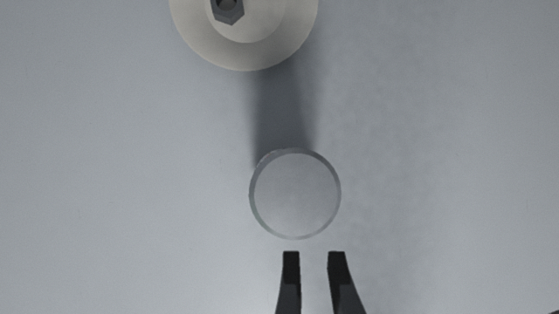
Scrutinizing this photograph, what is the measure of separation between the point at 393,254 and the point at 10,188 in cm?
42.0

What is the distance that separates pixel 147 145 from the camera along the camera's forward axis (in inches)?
12.55

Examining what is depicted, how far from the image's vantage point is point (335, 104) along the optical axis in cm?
32.9

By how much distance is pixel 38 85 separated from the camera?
311 mm

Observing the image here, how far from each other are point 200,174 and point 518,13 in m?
0.403

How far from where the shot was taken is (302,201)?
8.10 inches

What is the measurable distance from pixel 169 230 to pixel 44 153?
153 millimetres

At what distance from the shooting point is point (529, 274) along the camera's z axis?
345 mm

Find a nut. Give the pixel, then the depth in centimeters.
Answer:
(227, 16), 30.0 centimeters

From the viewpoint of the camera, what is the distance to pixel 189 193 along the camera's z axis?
1.057 feet

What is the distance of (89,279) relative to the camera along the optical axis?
31.8cm

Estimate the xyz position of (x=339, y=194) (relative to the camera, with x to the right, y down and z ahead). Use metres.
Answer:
(0.042, 0.027, 0.209)

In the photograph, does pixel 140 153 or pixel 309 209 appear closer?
pixel 309 209

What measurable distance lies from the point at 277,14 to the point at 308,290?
0.305 metres

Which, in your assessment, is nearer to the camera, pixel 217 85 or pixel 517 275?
pixel 217 85

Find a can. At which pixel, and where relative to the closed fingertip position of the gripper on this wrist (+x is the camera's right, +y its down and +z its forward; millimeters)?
[294, 193], offset (-3, -16, 88)

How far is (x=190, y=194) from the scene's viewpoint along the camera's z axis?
12.69 inches

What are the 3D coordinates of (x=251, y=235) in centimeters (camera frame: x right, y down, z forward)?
(-3.0, 8.7, 32.7)
